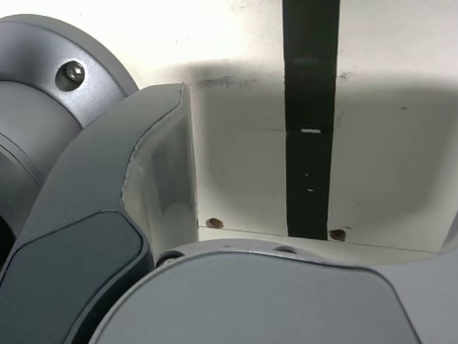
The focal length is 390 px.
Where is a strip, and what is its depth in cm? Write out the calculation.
Location: (311, 83)
Opposite edges: (284, 78), (335, 81)
Apparent span = sqrt((335 - 284)^2 + (81 - 78)^2) = 51 px
True span ≈ 2.0 cm
Distance = focal length * true span / apparent span = 390 * 2.0 / 51 = 15.3 cm
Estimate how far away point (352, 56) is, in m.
0.14
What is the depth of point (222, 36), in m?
0.15
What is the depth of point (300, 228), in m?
0.20
